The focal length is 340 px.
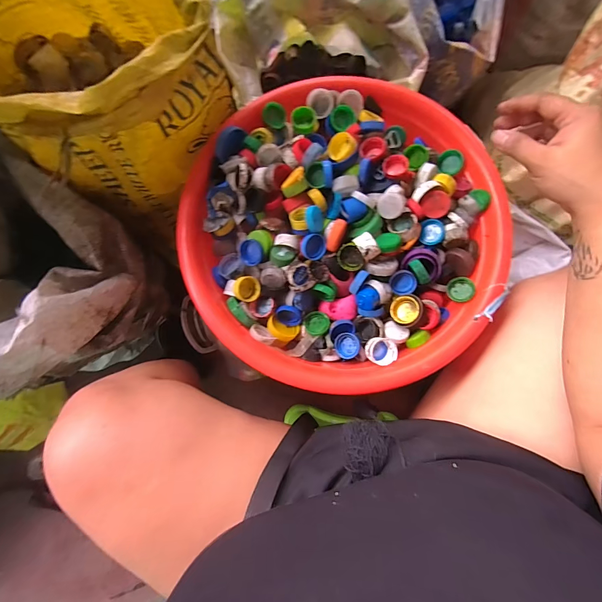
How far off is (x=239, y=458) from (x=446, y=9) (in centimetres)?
80.9

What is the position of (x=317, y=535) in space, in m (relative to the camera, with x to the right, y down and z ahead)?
(0.010, 0.150, 0.215)

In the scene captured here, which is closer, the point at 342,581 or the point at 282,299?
the point at 342,581

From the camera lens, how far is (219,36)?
0.493m

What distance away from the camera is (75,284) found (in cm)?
44.5

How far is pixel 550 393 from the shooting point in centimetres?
34.1

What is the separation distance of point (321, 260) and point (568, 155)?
0.808ft

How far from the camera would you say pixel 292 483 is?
0.331 metres

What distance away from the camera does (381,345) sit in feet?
1.332

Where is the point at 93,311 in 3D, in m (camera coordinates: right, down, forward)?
(-0.264, 0.013, 0.428)

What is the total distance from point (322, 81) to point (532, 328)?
15.48 inches

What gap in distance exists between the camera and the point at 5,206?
60.1 centimetres

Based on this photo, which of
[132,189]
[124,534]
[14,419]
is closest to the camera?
[124,534]

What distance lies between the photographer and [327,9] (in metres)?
0.516

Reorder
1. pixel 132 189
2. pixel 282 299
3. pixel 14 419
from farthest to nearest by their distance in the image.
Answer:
pixel 14 419 → pixel 132 189 → pixel 282 299

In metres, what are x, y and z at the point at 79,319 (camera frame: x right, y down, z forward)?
(-0.275, 0.023, 0.417)

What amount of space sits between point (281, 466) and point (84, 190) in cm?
44.5

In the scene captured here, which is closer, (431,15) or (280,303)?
(280,303)

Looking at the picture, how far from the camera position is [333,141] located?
1.351ft

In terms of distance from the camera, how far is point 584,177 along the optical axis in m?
0.279

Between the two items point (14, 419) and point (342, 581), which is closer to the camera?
point (342, 581)

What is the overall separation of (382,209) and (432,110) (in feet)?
0.490

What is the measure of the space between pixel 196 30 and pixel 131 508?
1.507ft
